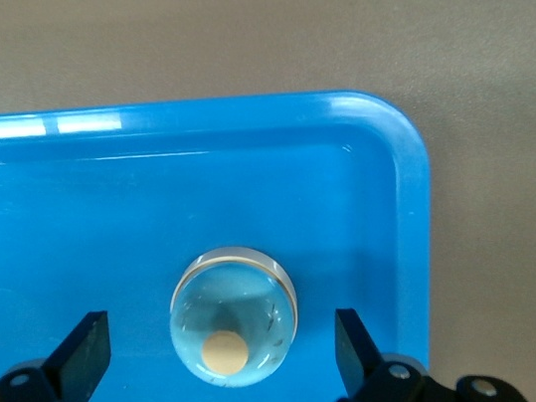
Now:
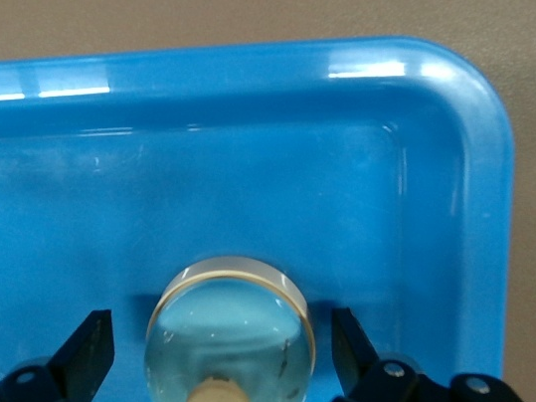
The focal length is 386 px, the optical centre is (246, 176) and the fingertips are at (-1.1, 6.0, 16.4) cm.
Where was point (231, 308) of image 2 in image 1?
[234, 284]
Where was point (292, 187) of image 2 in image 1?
[278, 193]
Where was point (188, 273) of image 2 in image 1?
[201, 259]
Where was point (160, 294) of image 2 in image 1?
[180, 275]
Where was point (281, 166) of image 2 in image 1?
[269, 178]
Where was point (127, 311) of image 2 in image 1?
[154, 290]
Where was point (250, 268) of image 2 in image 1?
[248, 255]
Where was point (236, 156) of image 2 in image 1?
[233, 171]
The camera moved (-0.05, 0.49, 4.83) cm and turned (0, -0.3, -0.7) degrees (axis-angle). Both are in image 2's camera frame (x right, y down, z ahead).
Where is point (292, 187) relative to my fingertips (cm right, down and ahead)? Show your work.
In image 1: (278, 193)
Lens distortion: small
Without the rotation = (278, 193) rotated by (0, 0.3, 0.7) degrees = (280, 193)
Shift in x = 280 - 292 = -12 px
Pixels from centre = 280 - 246 = 34 px
Depth = (focal length × move right - pixels from centre × move ahead) / shift = (386 × (-0.05) - 34 × 4.83) / (-12) = (-19.3 - 164.22) / (-12) = -183.52 / (-12) = 15.3 cm
Right of the camera = (x - centre x) × depth / focal length = (292 - 246) × 15.3 / 386 = 1.8 cm
Down from the camera = (y - centre y) × depth / focal length = (187 - 176) × 15.3 / 386 = 0.4 cm
From the fingertips = (right, down, depth) - fingertips = (1.8, 0.4, 15.3) - (-1.1, 6.0, 16.4) = (2.9, -5.6, -1.1) cm
Would closing now pinch that exact spot? no
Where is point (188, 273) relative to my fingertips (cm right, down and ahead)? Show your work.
In image 1: (201, 259)
Lens distortion: small
Without the rotation = (201, 259) rotated by (0, 0.3, 0.7) degrees = (202, 258)
Shift in y = 258 - 273 = -15 px
Pixels from centre = 258 - 176 = 82 px
Depth = (focal length × move down - pixels from centre × move ahead) / shift = (386 × 0.49 - 82 × 4.83) / (-15) = (189.14 - 396.06) / (-15) = -206.92 / (-15) = 13.8 cm
Right of the camera = (x - centre x) × depth / focal length = (188 - 246) × 13.8 / 386 = -2.1 cm
Down from the camera = (y - centre y) × depth / focal length = (273 - 176) × 13.8 / 386 = 3.5 cm
From the fingertips = (right, down, depth) - fingertips = (-2.1, 3.5, 13.8) - (-1.1, 6.0, 16.4) = (-1.0, -2.5, -2.6) cm
Would closing now pinch that exact spot? no
